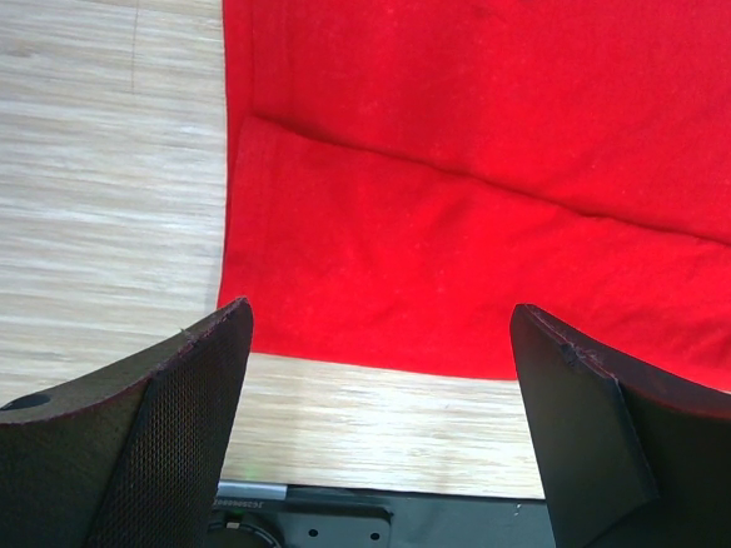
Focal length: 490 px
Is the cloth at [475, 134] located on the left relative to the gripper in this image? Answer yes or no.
No
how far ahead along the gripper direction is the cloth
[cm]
12.6
